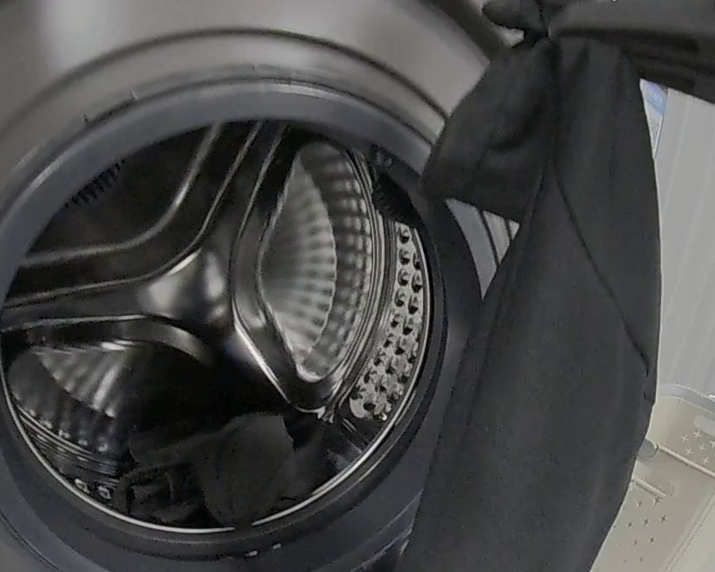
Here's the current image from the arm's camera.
I need to know which of the surface at (182,243) and the surface at (58,530) is farther from the camera. Reply in plain English. Answer: I'd go with the surface at (182,243).
Depth to the surface at (177,157), please. Report lengths in mm. Reply in plain English. Answer: Depth: 445 mm.
Estimate how far from the lens the surface at (192,198) is. Report lengths in mm. Reply in plain English. Answer: It's 451 mm away.
Estimate the distance from the camera to the surface at (246,56). Report lengths in mm. Reply in plain English. Answer: 187 mm.
Tell me how far into the scene the surface at (198,331) sits, measured from the camera. Report lengths in mm. Reply in plain English. Answer: It's 479 mm away.
Let me know the depth of the surface at (694,211). Report lengths in mm. Reply in plain English. Answer: Close to 1144 mm.
Could you tell me how far apart the surface at (694,211) and the surface at (177,157) really are? Report lengths in mm. Reply in plain English. Answer: Straight line: 1349 mm.
